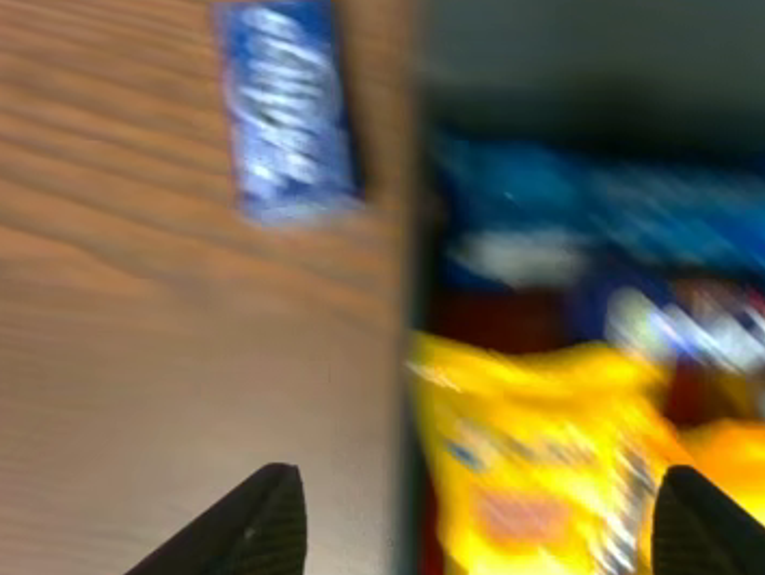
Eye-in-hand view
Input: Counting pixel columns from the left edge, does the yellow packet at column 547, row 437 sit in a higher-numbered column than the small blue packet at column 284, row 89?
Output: Yes
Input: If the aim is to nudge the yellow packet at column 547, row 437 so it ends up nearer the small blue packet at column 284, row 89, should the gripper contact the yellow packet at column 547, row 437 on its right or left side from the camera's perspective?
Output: Right
